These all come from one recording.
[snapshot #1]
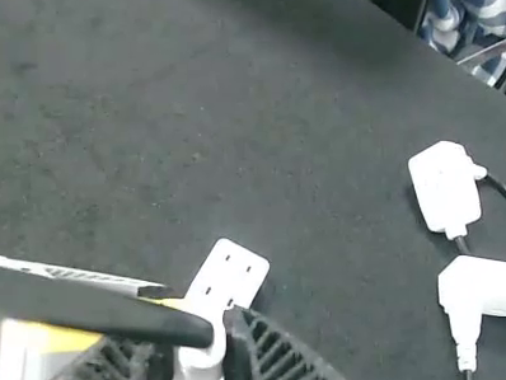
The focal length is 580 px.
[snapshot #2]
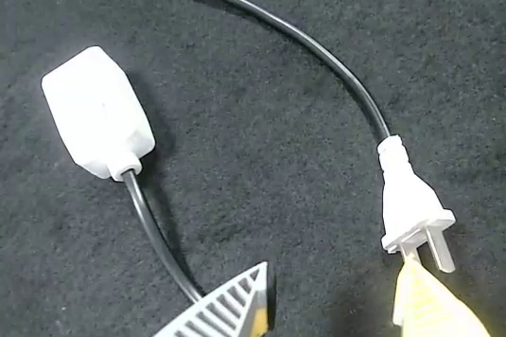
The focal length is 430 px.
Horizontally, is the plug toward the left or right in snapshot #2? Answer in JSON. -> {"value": "left"}
